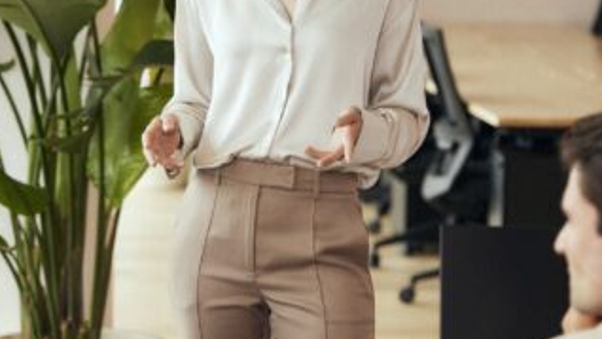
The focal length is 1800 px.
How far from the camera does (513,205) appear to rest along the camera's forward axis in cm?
268

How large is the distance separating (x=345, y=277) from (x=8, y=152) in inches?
72.6

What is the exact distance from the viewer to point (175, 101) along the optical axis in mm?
3458

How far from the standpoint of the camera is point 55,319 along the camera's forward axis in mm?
4667

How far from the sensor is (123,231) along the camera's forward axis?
29.8 ft

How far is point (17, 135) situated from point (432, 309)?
2.89m

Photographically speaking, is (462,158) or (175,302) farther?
(462,158)

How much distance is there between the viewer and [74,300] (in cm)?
470

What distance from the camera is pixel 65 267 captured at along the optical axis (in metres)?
4.65

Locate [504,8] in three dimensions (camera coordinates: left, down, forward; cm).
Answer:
(-116, -92, 1032)

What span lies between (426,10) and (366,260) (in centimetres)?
708

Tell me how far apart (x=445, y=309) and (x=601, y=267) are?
0.26 m

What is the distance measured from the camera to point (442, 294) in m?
2.25

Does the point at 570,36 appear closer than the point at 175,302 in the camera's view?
No

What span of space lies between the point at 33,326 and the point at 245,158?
1623mm

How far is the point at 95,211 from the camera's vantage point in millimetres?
5425

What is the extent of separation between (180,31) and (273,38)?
0.76 ft

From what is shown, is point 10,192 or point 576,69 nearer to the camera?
point 10,192

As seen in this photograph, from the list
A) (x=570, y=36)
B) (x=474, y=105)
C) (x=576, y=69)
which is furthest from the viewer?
(x=570, y=36)

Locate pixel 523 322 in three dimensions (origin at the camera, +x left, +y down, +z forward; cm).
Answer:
(-28, 19, 230)

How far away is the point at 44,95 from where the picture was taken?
4559 mm

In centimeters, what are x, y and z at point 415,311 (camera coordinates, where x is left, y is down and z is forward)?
(-46, 57, 730)

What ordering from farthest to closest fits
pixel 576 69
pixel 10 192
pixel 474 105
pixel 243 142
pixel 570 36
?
pixel 570 36 > pixel 576 69 > pixel 474 105 > pixel 10 192 > pixel 243 142
